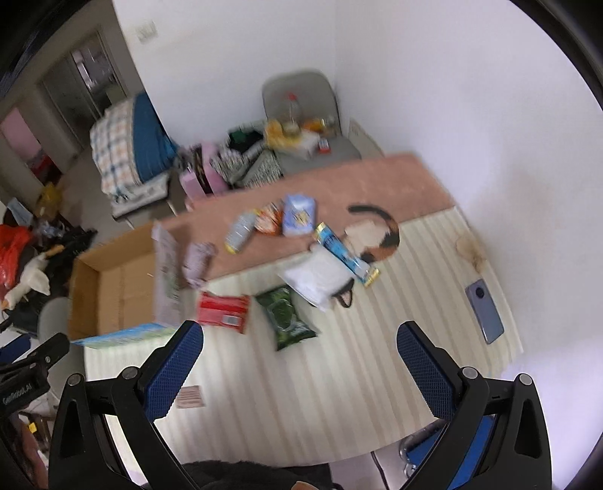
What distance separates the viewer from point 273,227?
52.5 centimetres

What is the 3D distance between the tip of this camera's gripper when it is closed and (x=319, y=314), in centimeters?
35.1

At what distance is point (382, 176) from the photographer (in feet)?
2.040

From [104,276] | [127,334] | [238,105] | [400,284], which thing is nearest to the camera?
[127,334]

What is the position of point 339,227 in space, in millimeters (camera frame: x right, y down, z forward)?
(98, -70, 555)

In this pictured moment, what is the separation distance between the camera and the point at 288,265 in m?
0.519

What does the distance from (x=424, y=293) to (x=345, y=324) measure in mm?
197

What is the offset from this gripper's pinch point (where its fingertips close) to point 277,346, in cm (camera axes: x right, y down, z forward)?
(-4.2, 13.9, 29.3)

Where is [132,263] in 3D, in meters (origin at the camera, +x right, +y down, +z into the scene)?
(-0.477, 0.021, 0.539)

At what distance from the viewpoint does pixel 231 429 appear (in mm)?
363

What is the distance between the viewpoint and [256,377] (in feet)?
1.362

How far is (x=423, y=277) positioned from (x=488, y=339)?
9.56 inches

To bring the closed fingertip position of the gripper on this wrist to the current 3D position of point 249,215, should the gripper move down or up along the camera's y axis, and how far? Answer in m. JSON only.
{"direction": "up", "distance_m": 0.134}

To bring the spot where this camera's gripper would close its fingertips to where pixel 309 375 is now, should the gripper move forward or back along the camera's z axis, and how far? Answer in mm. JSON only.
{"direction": "forward", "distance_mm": 284}

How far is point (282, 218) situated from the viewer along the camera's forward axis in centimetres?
53.9

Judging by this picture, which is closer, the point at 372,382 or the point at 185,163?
the point at 372,382

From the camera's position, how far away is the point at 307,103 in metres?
1.033

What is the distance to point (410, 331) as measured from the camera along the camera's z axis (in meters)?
0.096

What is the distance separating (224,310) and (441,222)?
1.933 ft

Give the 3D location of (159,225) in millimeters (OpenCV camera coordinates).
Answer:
(-322, -70, 466)

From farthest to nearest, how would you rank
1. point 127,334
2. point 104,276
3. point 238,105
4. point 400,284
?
1. point 238,105
2. point 104,276
3. point 400,284
4. point 127,334

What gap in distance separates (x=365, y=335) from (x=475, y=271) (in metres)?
0.347

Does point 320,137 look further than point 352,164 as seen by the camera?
Yes

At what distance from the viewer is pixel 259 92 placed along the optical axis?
0.988 metres

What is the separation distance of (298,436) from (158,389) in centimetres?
42.3

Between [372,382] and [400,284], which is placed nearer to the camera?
[372,382]

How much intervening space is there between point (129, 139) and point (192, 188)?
0.501 metres
